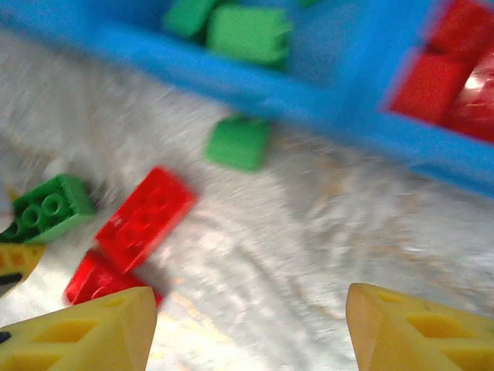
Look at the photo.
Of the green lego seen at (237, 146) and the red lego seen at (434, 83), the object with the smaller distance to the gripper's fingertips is the green lego.
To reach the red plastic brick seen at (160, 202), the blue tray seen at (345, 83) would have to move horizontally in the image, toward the left.
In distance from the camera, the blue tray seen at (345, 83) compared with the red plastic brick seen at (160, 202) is closer.
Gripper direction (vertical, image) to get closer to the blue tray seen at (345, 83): up.
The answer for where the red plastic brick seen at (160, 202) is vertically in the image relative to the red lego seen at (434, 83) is down.
